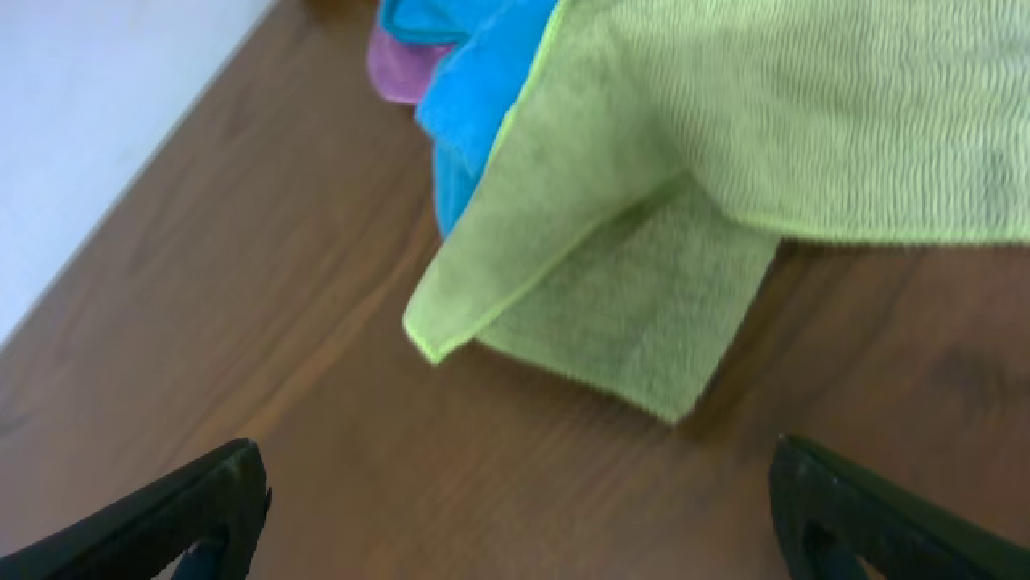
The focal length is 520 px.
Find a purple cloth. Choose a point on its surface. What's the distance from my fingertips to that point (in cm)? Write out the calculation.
Where the fingertips would meet: pixel (509, 479), depth ~ 9.5 cm
Purple cloth: pixel (403, 63), depth ~ 28.9 cm
Forward = object depth - fingertip depth = 28.9 - 9.5 = 19.4 cm
Right of the fingertips ~ -5.9 cm
Down from the fingertips ~ -15.9 cm
Straight-line distance = sqrt(forward**2 + right**2 + down**2) = sqrt(19.4**2 + (-5.9)**2 + (-15.9)**2) = 25.8 cm
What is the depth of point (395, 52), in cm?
29.3
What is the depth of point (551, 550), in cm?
18.7
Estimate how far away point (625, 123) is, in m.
0.191
